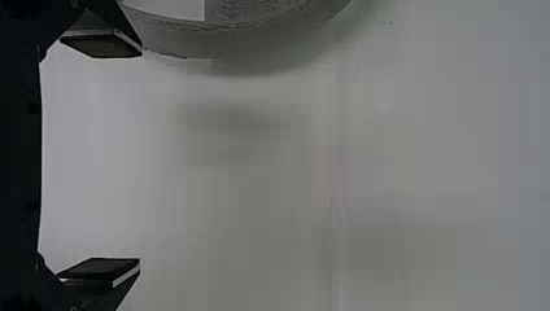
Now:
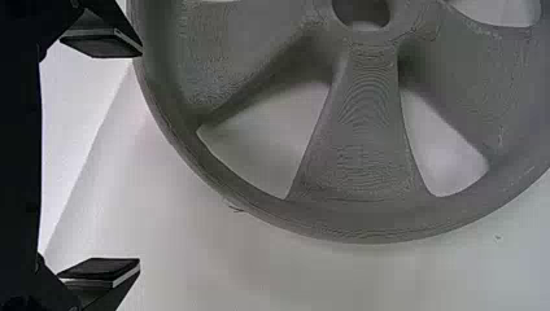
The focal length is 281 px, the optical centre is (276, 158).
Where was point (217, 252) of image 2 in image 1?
[162, 116]
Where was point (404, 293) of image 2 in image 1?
[333, 92]
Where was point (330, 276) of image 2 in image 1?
[268, 101]
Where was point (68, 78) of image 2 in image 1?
out of view
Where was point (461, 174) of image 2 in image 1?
out of view
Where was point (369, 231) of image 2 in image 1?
[270, 17]
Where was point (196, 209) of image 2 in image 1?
[129, 87]
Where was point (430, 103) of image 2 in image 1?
out of view
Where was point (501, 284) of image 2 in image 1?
[405, 58]
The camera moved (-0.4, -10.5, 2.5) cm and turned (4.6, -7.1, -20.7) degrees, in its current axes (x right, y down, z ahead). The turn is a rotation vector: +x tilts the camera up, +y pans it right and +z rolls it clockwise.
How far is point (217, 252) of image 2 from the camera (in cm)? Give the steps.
Match in image 1: (162, 116)
Lens distortion: small
Without the rotation = (162, 116) rotated by (-4.6, 7.1, 20.7) degrees = (218, 110)
Disparity in y = 110 − 252 = -142 px
Pixels from centre = 110 − 158 = -48 px
Depth = (focal length × move down − pixels from centre × move ahead) ÷ disparity = (281 × (-10.5) − (-48) × 2.5) ÷ (-142) = (-2950.5 − (-120)) ÷ (-142) = -2830.5 ÷ (-142) = 19.9 cm
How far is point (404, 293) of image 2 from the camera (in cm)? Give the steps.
Match in image 1: (333, 92)
Lens distortion: small
Without the rotation = (333, 92) rotated by (-4.6, 7.1, 20.7) degrees = (385, 144)
Disparity in y = 144 − 293 = -149 px
Pixels from centre = 144 − 158 = -14 px
Depth = (focal length × move down − pixels from centre × move ahead) ÷ disparity = (281 × (-10.5) − (-14) × 2.5) ÷ (-149) = (-2950.5 − (-35)) ÷ (-149) = -2915.5 ÷ (-149) = 19.6 cm
